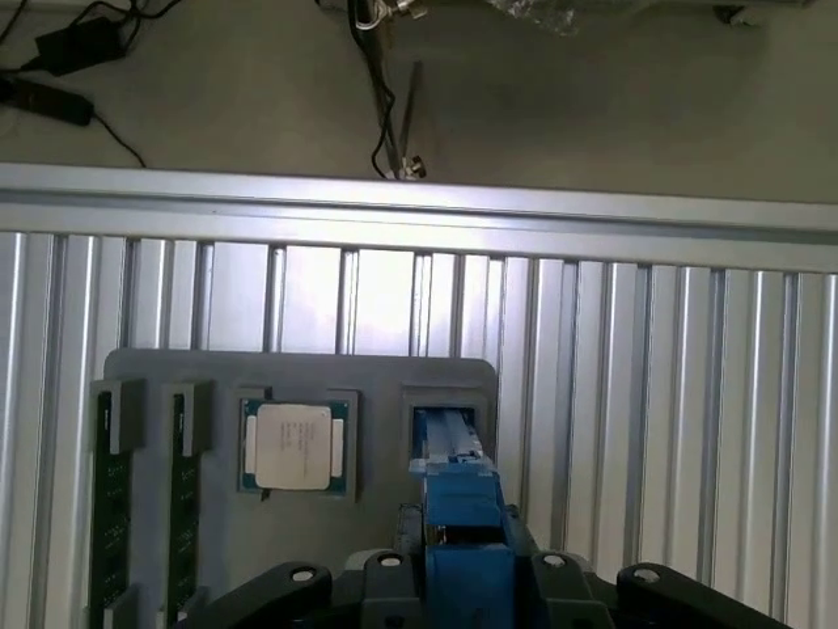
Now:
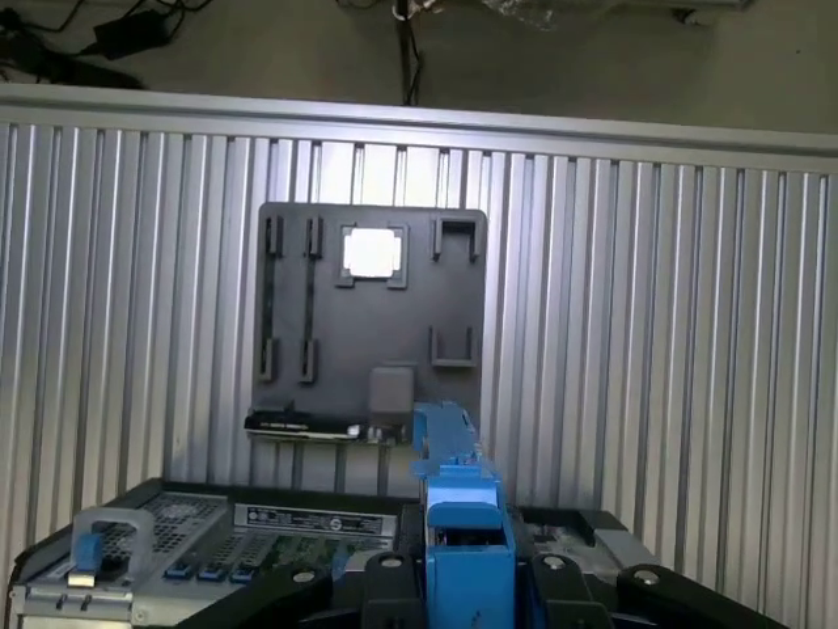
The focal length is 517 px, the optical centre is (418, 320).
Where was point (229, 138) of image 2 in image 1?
[59, 237]
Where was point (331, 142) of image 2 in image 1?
[230, 242]
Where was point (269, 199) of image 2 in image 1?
[125, 342]
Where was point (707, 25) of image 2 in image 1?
[758, 25]
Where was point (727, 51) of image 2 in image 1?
[780, 55]
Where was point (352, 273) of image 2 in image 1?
[260, 483]
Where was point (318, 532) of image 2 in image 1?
out of view
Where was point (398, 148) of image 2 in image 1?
[344, 251]
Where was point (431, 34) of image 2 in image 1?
[429, 41]
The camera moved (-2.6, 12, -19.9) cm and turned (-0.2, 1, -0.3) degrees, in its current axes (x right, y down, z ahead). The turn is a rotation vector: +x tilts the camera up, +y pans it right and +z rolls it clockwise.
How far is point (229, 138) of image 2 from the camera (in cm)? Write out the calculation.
In image 1: (59, 237)
Lens distortion: small
Without the rotation = (59, 237) rotated by (0.2, -1, 0.3) degrees = (46, 232)
Disparity in x = 46 - 229 = -183 px
Pixels from centre = 46 - 418 = -372 px
Depth = (focal length · move right - pixels from centre · move ahead) / disparity = (517 · (-2.6) - (-372) · (-19.9)) / (-183) = (-1344.2 - 7402.8) / (-183) = -8747 / (-183) = 47.8 cm
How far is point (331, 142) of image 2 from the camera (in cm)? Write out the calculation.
In image 1: (230, 242)
Lens distortion: small
Without the rotation = (230, 242) rotated by (0.2, -1, 0.3) degrees = (220, 239)
Disparity in x = 220 - 331 = -111 px
Pixels from centre = 220 - 418 = -198 px
Depth = (focal length · move right - pixels from centre · move ahead) / disparity = (517 · (-2.6) - (-198) · (-19.9)) / (-111) = (-1344.2 - 3940.2) / (-111) = -5284.4 / (-111) = 47.6 cm
